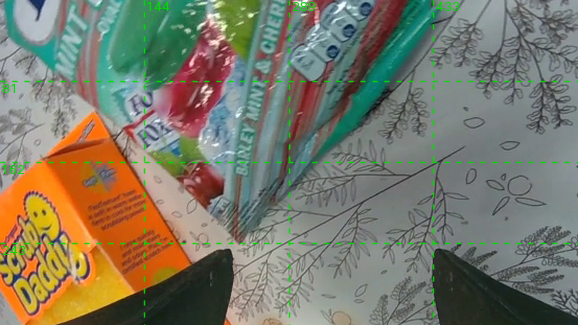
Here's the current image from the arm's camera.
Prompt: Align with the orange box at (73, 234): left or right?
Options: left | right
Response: left

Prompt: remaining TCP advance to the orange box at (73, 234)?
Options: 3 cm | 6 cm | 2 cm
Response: 3 cm

